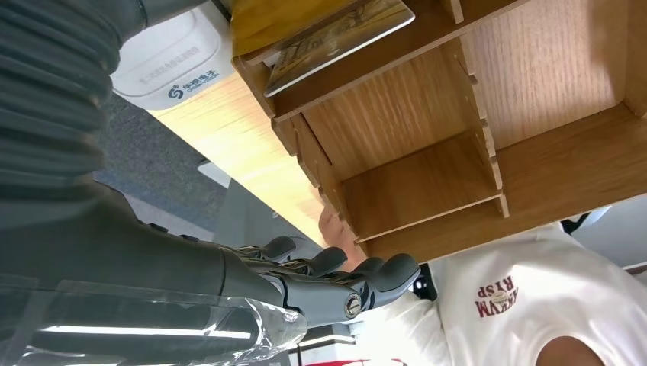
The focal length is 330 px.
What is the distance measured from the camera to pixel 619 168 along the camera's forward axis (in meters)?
0.20

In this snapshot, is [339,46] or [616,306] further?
[616,306]

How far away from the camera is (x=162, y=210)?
1.71 m

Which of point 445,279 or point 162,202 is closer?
point 445,279

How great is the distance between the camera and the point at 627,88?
0.680 ft

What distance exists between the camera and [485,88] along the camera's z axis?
0.694 ft

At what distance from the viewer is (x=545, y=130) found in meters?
0.23

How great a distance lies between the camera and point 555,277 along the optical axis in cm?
63.4

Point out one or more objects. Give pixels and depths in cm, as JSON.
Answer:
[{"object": "card", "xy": [336, 42], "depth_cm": 11.8}]

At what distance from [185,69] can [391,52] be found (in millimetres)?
124

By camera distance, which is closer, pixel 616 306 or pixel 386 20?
pixel 386 20

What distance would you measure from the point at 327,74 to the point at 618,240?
9.592 feet

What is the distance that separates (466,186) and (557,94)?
0.09 metres

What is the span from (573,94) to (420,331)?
1.869 ft

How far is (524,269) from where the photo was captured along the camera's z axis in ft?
2.15

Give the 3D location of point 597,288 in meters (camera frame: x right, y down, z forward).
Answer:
(0.515, 0.191, 0.610)

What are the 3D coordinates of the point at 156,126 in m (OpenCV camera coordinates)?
(-0.633, -0.228, 1.240)

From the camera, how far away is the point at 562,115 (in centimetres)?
22.1
